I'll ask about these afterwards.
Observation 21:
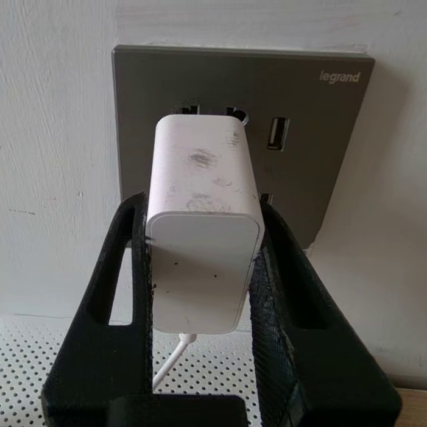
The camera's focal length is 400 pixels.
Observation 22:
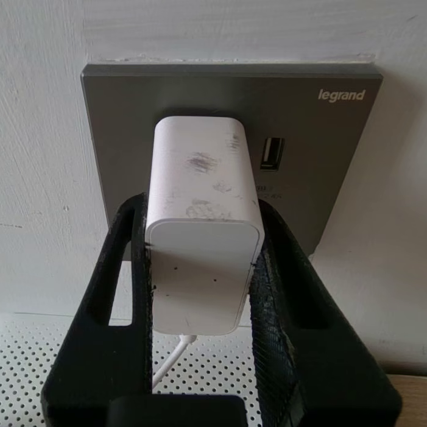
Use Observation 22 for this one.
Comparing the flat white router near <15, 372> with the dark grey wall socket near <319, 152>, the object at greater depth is the flat white router.
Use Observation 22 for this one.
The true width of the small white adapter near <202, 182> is 1.1 inches.
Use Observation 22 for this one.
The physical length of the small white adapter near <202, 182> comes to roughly 2.8 inches.
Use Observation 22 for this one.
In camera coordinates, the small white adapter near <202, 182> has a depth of 4.1 inches.
